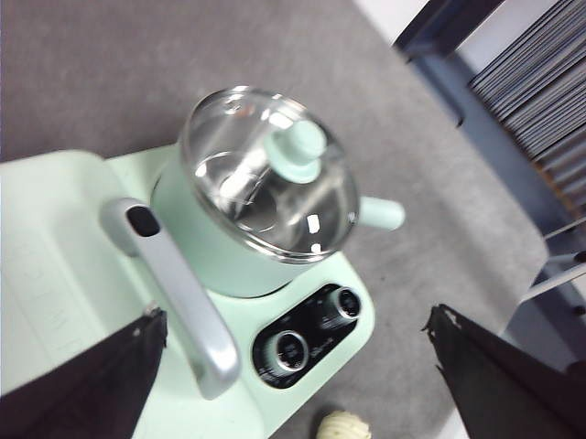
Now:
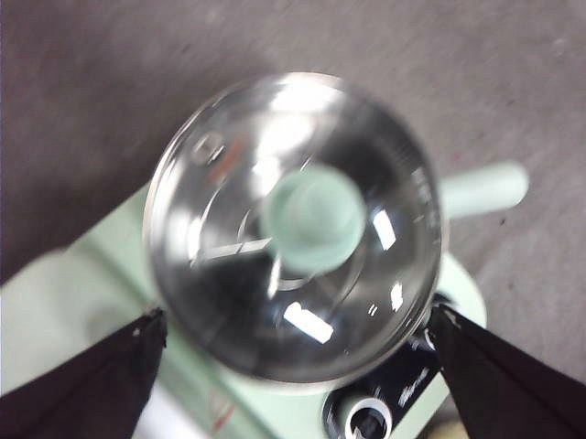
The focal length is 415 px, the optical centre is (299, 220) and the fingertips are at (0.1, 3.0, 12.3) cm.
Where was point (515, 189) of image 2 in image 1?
[396, 217]
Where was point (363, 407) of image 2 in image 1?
[290, 334]
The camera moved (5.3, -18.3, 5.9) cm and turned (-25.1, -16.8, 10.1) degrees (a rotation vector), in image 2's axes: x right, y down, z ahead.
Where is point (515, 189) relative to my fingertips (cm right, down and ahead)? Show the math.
Match in image 1: (396, 217)
Lens distortion: small
Without the rotation = (396, 217) rotated by (25.1, 16.8, -10.1) degrees = (541, -29)
Disparity in y = -29 − 189 = -218 px
Pixels from centre = -29 − 220 = -249 px
Depth = (focal length × move down − pixels from centre × move ahead) / disparity = (415 × (-18.3) − (-249) × 5.9) / (-218) = (-7594.5 − (-1469.1)) / (-218) = -6125.4 / (-218) = 28.1 cm
Right of the camera ≈ 14.5 cm
Down from the camera ≈ -2.0 cm
Offset = (right, down, depth) − fingertips = (14.5, -2.0, 28.1) − (0.1, 3.0, 12.3) = (14.4, -5.0, 15.8) cm
Between the fingers? no
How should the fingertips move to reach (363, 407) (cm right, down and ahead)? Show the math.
Match in image 1: (290, 334)
Lens distortion: small
Without the rotation = (290, 334) rotated by (25.1, 16.8, -10.1) degrees = (419, 138)
Disparity in y = 138 − 407 = -269 px
Pixels from centre = 138 − 220 = -82 px
Depth = (focal length × move down − pixels from centre × move ahead) / disparity = (415 × (-18.3) − (-82) × 5.9) / (-269) = (-7594.5 − (-483.8)) / (-269) = -7110.7 / (-269) = 26.4 cm
Right of the camera = (x − centre x) × depth / focal length = (363 − 299) × 26.4 / 415 = 4.1 cm
Down from the camera = (y − centre y) × depth / focal length = (407 − 220) × 26.4 / 415 = 11.9 cm
Offset = (right, down, depth) − fingertips = (4.1, 11.9, 26.4) − (0.1, 3.0, 12.3) = (4.0, 8.9, 14.1) cm
Between the fingers? no
